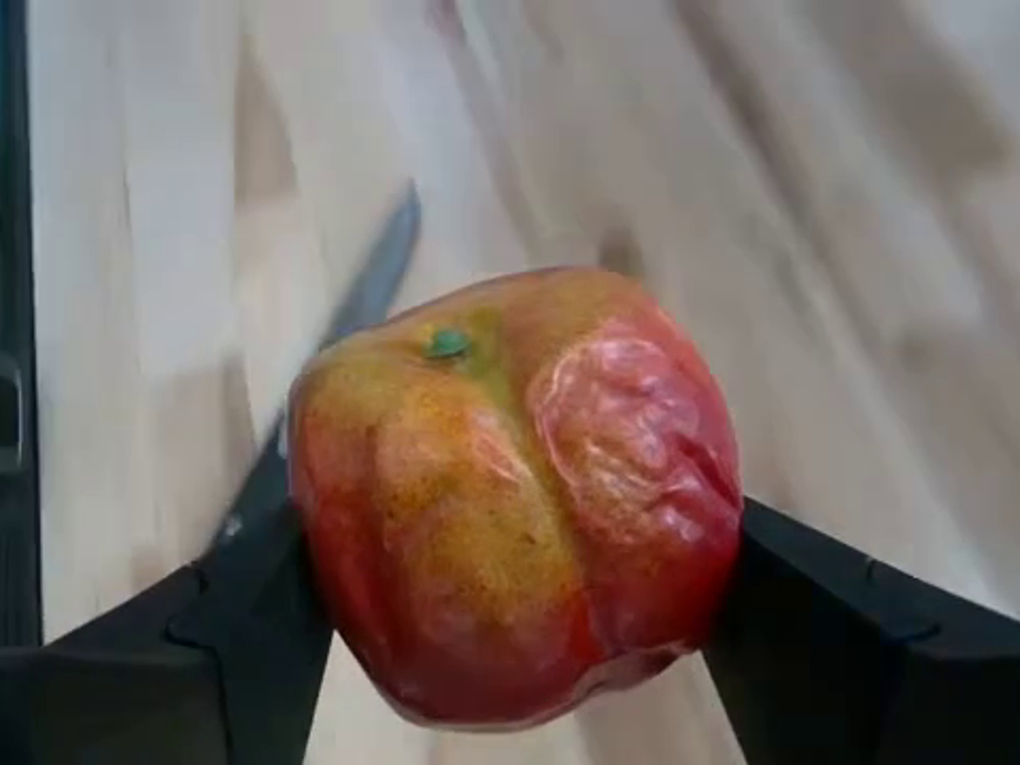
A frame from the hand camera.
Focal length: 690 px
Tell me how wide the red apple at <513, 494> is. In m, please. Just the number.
0.054
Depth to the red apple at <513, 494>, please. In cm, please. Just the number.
7.6
